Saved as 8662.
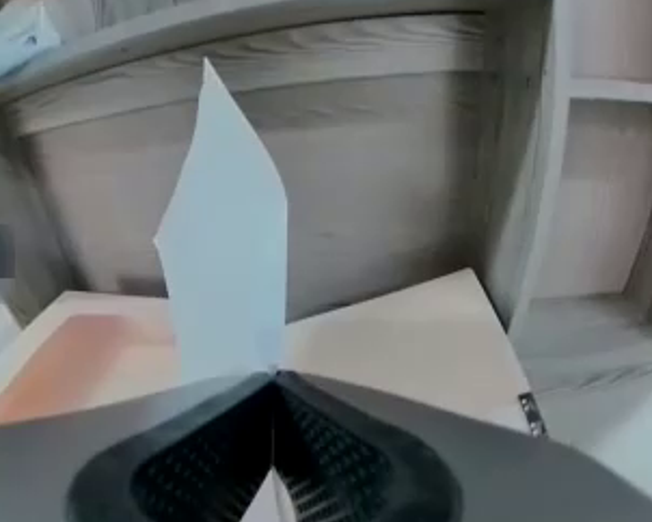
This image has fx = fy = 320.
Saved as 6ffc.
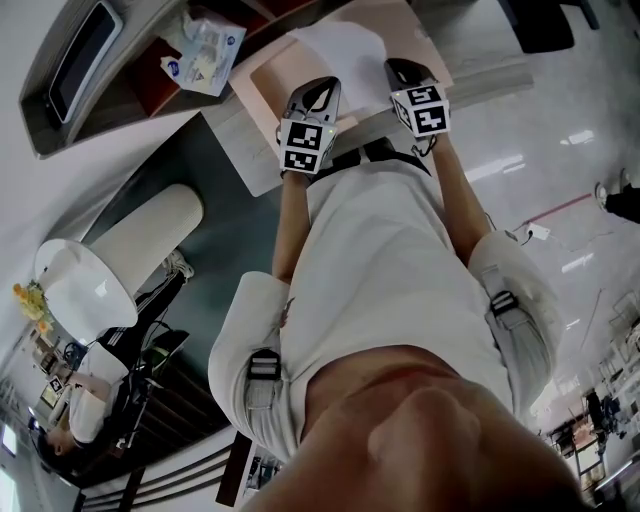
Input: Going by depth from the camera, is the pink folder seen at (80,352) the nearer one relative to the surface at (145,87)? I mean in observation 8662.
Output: no
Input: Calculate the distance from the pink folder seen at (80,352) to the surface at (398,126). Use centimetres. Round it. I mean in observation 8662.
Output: 46 centimetres
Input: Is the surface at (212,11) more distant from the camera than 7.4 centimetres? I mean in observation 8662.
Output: yes
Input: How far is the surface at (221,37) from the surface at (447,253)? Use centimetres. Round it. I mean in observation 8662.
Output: 34 centimetres
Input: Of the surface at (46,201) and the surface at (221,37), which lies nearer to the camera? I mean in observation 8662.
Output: the surface at (221,37)
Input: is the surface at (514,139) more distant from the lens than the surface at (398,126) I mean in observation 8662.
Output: no
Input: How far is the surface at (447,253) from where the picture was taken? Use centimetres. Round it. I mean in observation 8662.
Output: 39 centimetres
